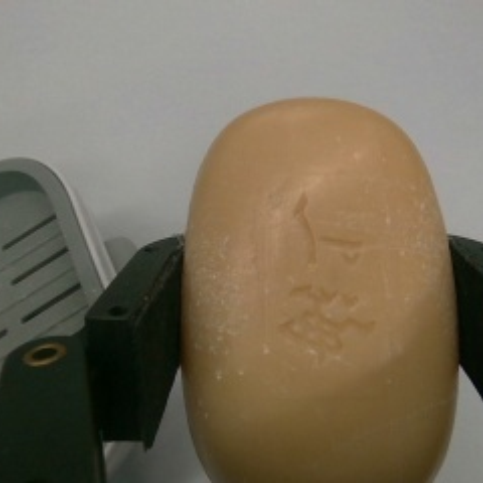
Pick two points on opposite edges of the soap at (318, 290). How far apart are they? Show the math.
Physical size ~ 5.1 cm
Endpoints: (184, 290), (453, 290)
Apparent size = 453 - 184 = 269 px
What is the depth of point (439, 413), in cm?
7.5
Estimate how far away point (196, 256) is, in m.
0.082
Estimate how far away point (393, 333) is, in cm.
7.3
